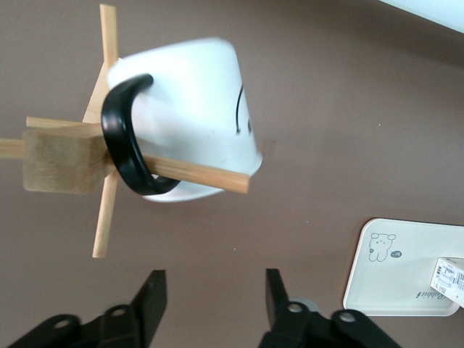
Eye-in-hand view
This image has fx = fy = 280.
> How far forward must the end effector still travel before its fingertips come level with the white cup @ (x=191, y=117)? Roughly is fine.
1 centimeter
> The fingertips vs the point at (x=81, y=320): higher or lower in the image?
higher
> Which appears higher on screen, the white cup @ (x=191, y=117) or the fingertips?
the white cup @ (x=191, y=117)
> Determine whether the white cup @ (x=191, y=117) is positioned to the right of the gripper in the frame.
no
